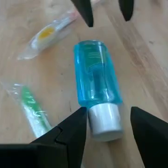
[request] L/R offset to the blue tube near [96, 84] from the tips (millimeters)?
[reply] My estimate is 8 millimetres left.
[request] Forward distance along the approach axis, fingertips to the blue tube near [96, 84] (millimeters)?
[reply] 12 millimetres forward.
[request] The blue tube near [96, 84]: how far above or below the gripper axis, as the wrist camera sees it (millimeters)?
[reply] Looks like 17 millimetres up.
